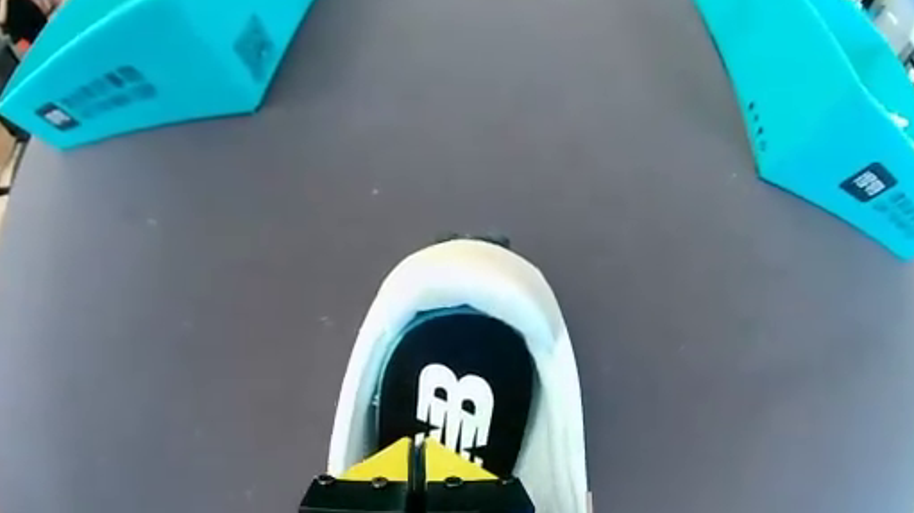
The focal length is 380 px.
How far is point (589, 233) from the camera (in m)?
0.209
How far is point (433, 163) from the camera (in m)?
0.227
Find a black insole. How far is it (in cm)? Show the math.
Location: (455, 385)
Edges: (385, 370), (530, 403)
Size in pixels = √((530 − 385)² + (403 − 370)²) = 149 px
Real size ≈ 5.2 cm
Distance from the camera = focal length × real size ÷ size in pixels = 380 × 5.2 ÷ 149 = 13.3 cm
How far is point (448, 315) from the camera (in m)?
0.114
